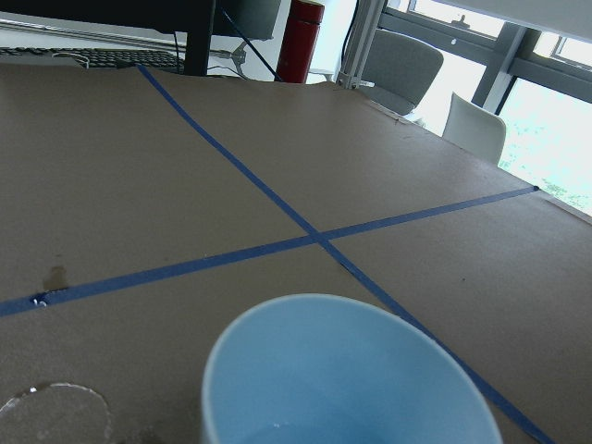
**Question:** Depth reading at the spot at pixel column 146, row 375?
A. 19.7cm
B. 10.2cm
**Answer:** A

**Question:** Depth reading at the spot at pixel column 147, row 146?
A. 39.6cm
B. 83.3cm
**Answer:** A

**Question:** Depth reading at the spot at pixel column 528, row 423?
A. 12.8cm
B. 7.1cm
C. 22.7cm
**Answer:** C

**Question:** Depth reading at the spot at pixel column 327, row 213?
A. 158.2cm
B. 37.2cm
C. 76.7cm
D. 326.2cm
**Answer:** B

